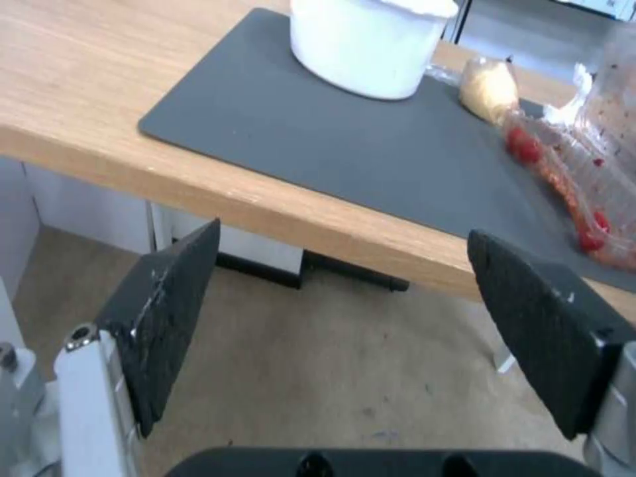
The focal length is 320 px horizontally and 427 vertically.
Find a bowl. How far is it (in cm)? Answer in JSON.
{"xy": [371, 46], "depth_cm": 37.8}
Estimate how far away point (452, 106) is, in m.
0.47
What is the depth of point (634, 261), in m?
0.28
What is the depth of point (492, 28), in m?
2.66
